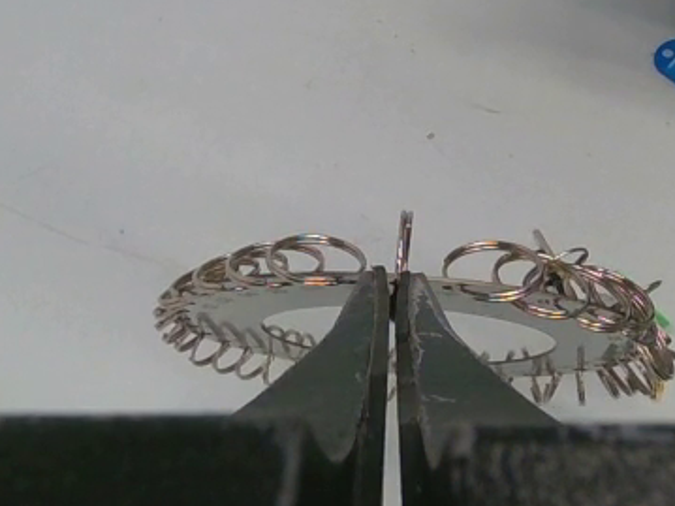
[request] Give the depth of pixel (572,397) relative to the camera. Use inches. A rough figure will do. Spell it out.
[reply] Thirteen inches.
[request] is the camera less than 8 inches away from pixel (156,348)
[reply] Nope.
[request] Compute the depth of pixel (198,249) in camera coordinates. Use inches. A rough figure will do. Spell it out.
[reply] Seventeen inches.
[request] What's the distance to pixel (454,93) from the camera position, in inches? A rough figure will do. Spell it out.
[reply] Sixteen inches.
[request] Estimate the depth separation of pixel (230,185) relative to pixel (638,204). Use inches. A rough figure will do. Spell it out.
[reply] Four inches.
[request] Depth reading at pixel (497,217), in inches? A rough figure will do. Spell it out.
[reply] Fifteen inches.
